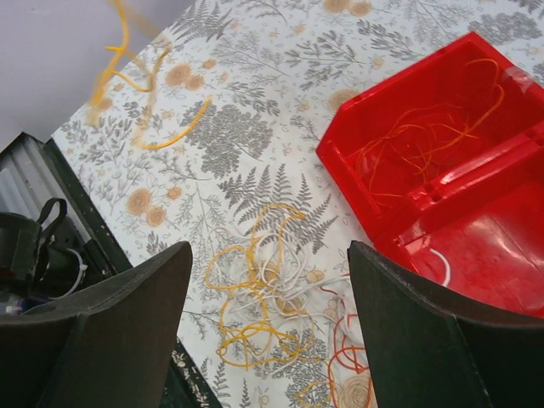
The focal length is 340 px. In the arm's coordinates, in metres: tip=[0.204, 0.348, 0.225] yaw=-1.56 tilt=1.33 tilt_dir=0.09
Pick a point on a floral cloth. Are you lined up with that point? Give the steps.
Floral cloth: pixel (278, 64)
Where the gripper would land, going straight down: (336, 312)
Offset right in the picture ≈ -0.055 m
Offset up in the picture ≈ 0.341 m
Picture right, in the arm's axes = (cos(yaw), sin(yaw)) = (cos(-1.56), sin(-1.56)) = (0.011, -1.000)
Picture up, in the arm's axes = (-sin(yaw), cos(yaw)) = (1.000, 0.011)
Move = offset right · picture right + offset up · picture up = -0.055 · (0.011, -1.000) + 0.341 · (1.000, 0.011) = (0.340, 0.059) m
Target = tip + move = (0.204, 0.348) + (0.340, 0.059) = (0.544, 0.407) m
Length of the move = √(0.340² + 0.059²) = 0.345 m
Lined up (within 0.02 m)? 0.345 ≥ 0.02, so no
